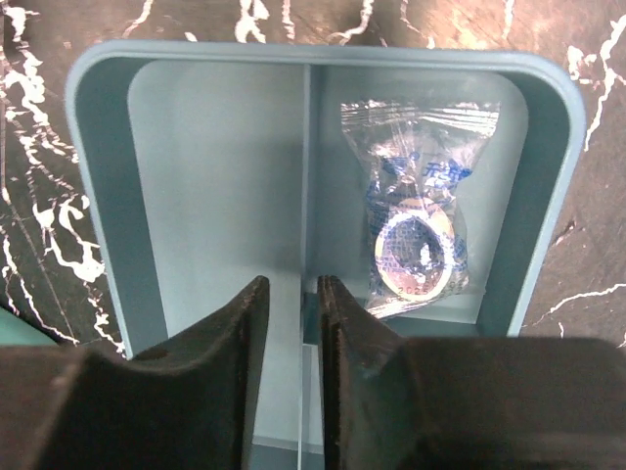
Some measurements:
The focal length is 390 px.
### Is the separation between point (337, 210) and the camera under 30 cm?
yes

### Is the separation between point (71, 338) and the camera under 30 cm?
yes

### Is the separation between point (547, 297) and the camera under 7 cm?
no

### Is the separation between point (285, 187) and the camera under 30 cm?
yes

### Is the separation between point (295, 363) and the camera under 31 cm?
yes

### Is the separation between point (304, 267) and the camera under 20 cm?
yes

